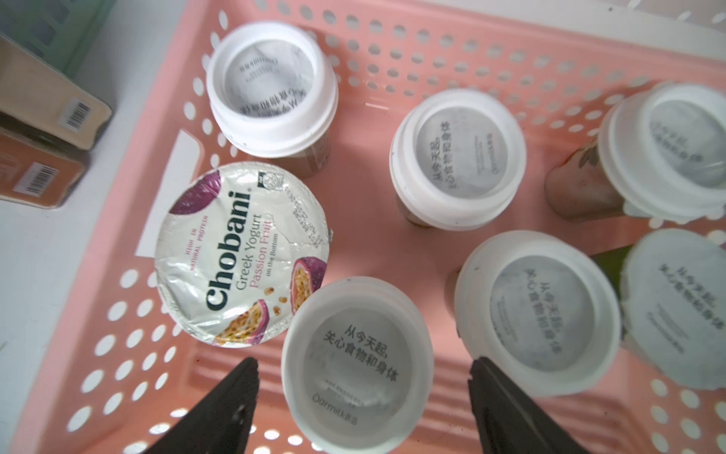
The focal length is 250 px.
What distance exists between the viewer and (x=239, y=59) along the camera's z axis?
0.451 ft

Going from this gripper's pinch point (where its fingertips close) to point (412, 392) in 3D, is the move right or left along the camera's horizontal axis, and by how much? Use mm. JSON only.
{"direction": "right", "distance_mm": 21}

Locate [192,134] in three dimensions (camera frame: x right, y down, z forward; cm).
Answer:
(-9.3, -4.6, 13.8)

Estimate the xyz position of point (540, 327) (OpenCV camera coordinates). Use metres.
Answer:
(0.086, 0.046, 0.124)

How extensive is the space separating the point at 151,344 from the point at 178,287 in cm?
3.9

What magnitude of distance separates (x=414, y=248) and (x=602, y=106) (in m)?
0.159

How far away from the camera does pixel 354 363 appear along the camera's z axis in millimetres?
113

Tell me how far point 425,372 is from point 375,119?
0.177m

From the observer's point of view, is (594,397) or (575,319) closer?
(575,319)

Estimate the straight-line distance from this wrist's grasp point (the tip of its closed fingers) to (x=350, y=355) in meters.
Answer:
0.020

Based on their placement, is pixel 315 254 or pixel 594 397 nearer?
pixel 315 254

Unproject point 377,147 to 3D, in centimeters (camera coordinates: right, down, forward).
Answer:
(1.2, -6.0, 21.1)

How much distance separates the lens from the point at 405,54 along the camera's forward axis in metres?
0.176

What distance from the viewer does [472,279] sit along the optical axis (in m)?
0.124

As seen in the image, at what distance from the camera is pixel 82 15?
0.711 feet

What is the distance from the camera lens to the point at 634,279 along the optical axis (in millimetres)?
130

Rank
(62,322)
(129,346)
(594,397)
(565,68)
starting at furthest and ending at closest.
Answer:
(594,397) → (565,68) → (129,346) → (62,322)

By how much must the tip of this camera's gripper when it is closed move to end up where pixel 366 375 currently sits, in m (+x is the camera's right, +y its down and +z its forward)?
(0.001, 0.012, 0.019)

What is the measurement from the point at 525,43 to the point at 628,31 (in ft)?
0.641

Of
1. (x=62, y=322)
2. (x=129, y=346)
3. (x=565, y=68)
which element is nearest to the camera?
(x=62, y=322)

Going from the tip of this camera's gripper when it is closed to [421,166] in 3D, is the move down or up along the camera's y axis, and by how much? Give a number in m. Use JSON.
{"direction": "up", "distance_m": 0.080}

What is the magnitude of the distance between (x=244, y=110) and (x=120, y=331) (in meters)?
0.119

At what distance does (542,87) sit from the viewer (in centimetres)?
17.6

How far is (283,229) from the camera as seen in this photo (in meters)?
0.143

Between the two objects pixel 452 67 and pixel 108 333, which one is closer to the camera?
pixel 108 333

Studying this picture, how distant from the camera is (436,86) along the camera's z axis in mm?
194

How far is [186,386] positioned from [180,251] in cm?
9.8
